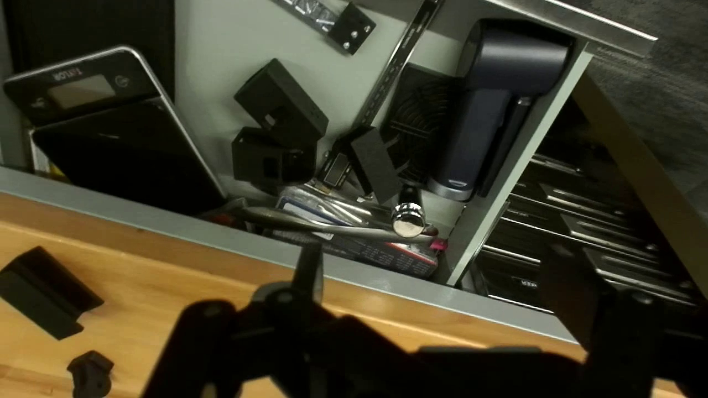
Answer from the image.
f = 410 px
1. As seen in the photo, which lies farther from the camera: the spot at pixel column 635, row 24 or the table near column 133, row 298?
The spot at pixel column 635, row 24 lies farther out.
2. Looking at this photo, what's the depth of the spot at pixel column 1, row 79, in cm?
38.4 cm or so.
3. Give an estimate of the distance between the table near column 133, row 298 and the spot at pixel column 604, row 207. Report lengths in cm.
That's roughly 79.4 cm.
4. How far does the camera sit from the spot at pixel column 6, row 376, in cm?
Estimated at 45.5 cm.
5. How far off is the spot at pixel column 688, row 87 from whoever took this picture, in cm?
Estimated at 120.9 cm.
6. how far the spot at pixel column 688, row 87 from the spot at pixel column 38, row 171
Report lengths in cm.
Somewhere around 157.1 cm.
